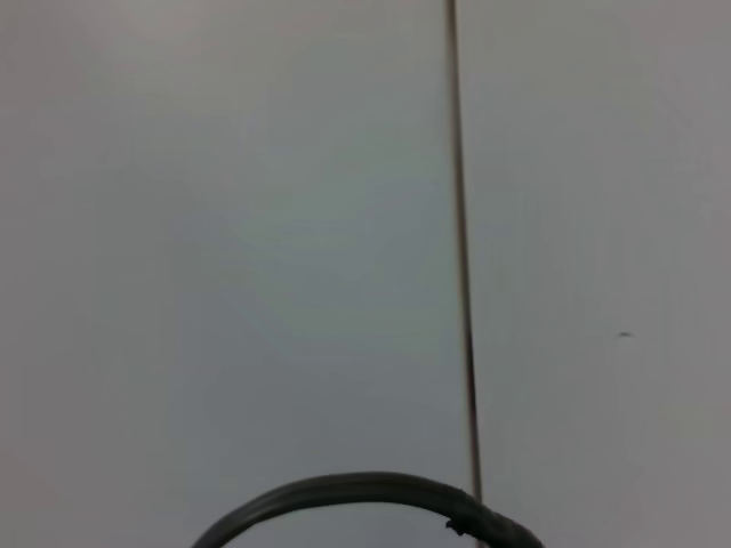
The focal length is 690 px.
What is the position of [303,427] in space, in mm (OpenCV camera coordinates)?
(-40, 88, 401)

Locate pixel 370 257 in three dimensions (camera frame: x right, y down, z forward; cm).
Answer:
(-0.1, -1.0, 38.6)

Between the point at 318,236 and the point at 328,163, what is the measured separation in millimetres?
42

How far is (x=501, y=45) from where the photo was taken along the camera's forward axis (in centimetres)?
36.3

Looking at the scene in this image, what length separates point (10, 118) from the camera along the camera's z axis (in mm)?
485

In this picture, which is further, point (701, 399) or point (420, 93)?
point (420, 93)

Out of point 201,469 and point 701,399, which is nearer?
point 701,399

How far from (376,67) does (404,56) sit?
0.017 metres

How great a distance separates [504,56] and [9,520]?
445 millimetres

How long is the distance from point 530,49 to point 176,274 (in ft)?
0.819

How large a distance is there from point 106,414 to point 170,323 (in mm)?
78

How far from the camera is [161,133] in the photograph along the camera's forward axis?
0.445 meters

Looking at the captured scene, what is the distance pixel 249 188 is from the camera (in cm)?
41.6

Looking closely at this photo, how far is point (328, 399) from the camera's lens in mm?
396

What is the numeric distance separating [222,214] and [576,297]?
0.702 ft

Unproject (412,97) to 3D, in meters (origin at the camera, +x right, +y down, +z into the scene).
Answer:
(0.022, -0.097, 0.379)

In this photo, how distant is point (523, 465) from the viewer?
361mm

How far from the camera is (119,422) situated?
1.483 ft

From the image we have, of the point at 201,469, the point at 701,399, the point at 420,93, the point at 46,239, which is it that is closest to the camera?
the point at 701,399

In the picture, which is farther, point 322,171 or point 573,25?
point 322,171

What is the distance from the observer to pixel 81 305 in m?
0.468

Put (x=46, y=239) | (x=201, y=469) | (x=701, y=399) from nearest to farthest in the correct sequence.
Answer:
(x=701, y=399), (x=201, y=469), (x=46, y=239)

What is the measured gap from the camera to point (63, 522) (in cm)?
46.9
